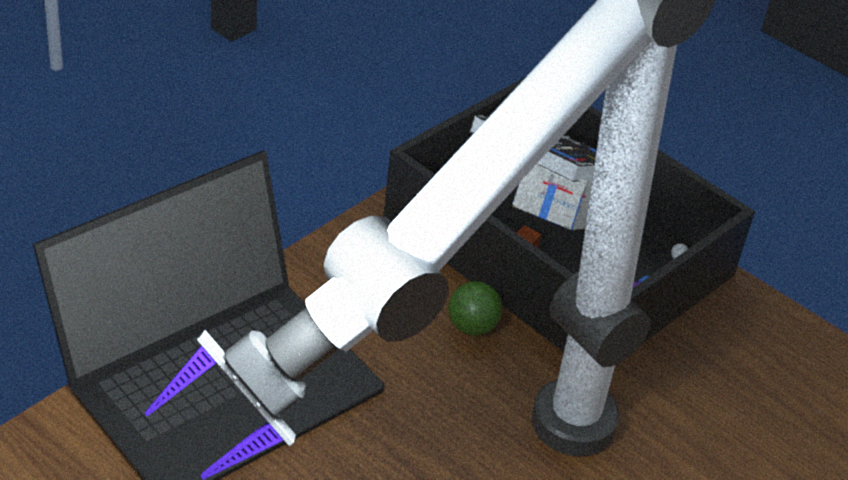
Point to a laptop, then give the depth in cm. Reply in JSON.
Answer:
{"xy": [157, 309], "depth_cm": 187.3}

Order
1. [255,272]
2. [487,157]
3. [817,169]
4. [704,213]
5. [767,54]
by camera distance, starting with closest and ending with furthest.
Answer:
[487,157] → [255,272] → [704,213] → [817,169] → [767,54]

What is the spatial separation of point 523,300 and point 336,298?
0.660 metres

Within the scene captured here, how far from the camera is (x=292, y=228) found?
127.54 inches

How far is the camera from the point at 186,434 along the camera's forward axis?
1.793 metres

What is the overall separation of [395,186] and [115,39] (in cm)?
180.4

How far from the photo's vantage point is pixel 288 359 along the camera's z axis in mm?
1372

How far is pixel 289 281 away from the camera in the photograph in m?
2.018

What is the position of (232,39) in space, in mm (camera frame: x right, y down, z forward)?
(-471, -494, 3713)

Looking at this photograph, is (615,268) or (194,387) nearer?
(615,268)

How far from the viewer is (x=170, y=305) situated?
1884 mm

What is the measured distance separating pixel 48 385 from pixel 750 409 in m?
1.458

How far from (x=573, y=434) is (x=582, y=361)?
0.111m

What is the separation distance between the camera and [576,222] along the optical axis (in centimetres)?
200.6

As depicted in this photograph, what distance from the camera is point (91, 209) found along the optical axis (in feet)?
10.576

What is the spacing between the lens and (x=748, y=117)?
12.119 ft

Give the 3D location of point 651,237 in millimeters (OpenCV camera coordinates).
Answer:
(324, -4, 2150)

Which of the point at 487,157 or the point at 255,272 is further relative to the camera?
the point at 255,272
